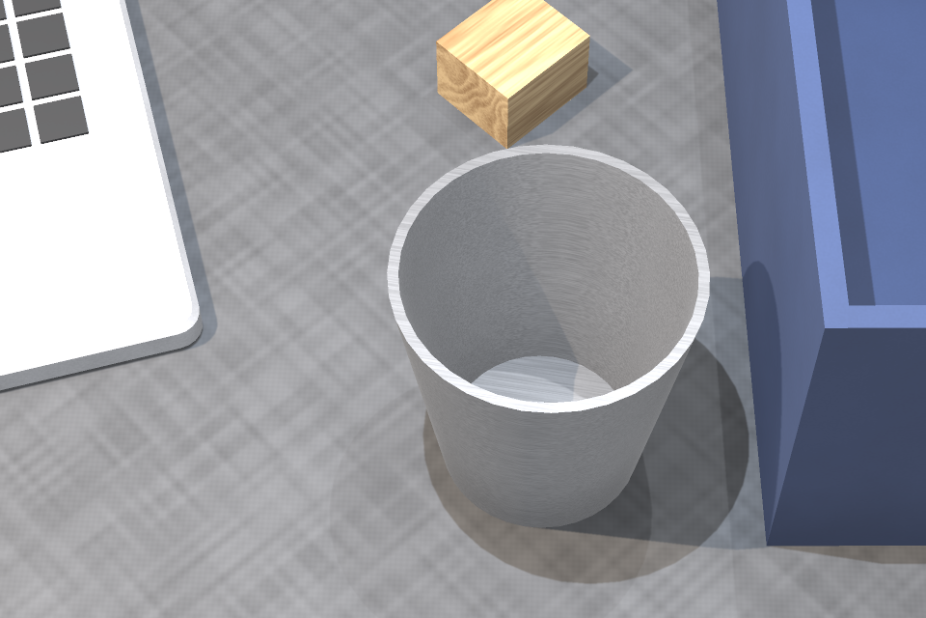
(1) i need the depth for the spot at [515, 237]
Measure in inches.
Solution: 22.8
(2) How much greater is the camera distance to the spot at [554, 376] than to the spot at [522, 427] in inches?
Solution: 3.8
(3) Not the pixel distance, the real one: how far is the spot at [799, 122] from the cup at [546, 323] in inches?
Solution: 4.6
(4) hey which is further back, the spot at [454, 18] or the spot at [799, 122]
Solution: spot at [454, 18]
(5) Report the depth value at the cup at [546, 323]. Measure in inches.
Solution: 24.0
